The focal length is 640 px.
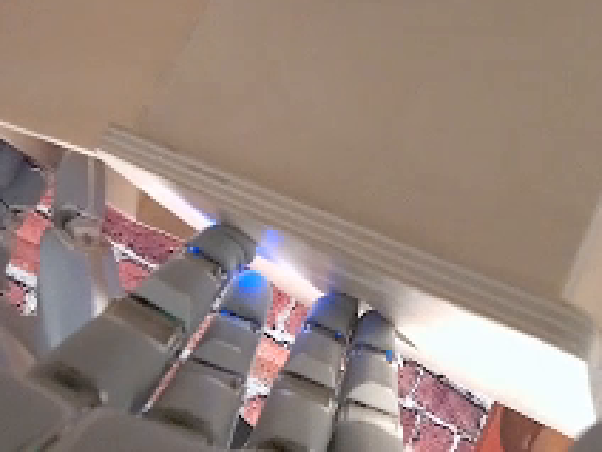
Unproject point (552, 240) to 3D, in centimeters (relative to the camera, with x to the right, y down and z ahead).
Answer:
(4.4, 0.2, 10.6)

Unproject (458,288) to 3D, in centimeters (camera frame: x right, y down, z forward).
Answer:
(2.8, 1.0, 10.9)

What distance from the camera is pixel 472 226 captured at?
0.113 meters

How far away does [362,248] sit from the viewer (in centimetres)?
12.0

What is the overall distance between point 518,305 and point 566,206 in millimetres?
19

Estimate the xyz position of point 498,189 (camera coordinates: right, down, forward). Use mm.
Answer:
(37, -6, 114)

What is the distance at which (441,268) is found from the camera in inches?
4.39

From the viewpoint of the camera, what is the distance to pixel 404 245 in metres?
0.117

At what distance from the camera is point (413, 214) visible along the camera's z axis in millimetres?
119

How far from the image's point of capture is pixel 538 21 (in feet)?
0.407

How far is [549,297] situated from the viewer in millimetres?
103

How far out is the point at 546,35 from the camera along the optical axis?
0.122 m

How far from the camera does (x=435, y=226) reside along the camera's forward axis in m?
0.116
